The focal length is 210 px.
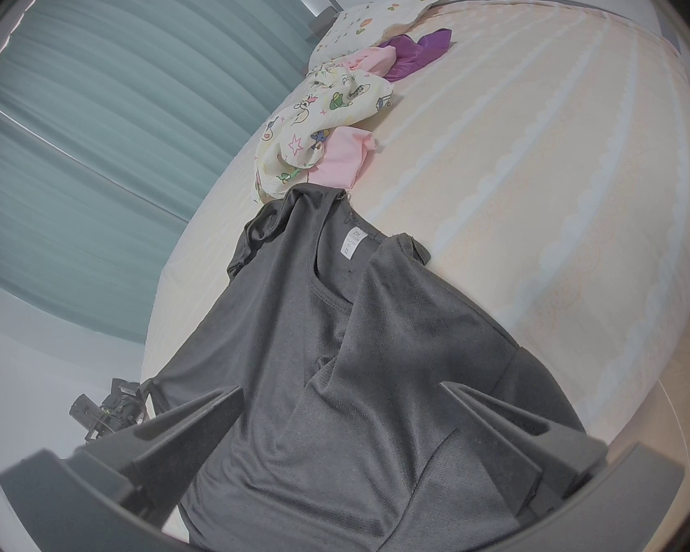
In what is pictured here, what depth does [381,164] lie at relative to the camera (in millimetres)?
241

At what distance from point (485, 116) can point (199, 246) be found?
2.561ft

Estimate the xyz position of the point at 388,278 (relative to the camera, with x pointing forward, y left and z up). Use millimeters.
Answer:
(148, -30, -2)

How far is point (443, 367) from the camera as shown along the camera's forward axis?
0.120 meters

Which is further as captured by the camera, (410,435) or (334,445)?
(334,445)

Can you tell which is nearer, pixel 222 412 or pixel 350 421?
pixel 222 412

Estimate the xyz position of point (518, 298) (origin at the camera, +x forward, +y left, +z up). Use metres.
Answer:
(0.114, -0.111, -0.013)

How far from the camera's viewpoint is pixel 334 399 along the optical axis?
0.137 meters

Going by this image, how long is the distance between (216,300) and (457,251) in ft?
1.200

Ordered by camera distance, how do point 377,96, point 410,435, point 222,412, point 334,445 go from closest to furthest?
point 222,412 < point 410,435 < point 334,445 < point 377,96

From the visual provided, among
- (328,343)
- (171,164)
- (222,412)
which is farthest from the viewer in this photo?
(171,164)

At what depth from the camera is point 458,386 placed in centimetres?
8.0

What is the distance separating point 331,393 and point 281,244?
0.598 ft

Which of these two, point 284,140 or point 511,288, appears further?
point 284,140

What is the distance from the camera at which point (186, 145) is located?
1052mm

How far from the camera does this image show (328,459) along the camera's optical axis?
0.129 m

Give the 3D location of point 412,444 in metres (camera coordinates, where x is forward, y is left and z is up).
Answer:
(0.108, -0.044, -0.104)

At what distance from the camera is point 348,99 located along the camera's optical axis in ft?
0.873

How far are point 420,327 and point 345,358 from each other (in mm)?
56

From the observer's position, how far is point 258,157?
351 millimetres

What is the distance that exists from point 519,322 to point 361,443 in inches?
5.10

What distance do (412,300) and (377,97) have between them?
30.0 cm

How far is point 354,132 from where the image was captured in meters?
0.229
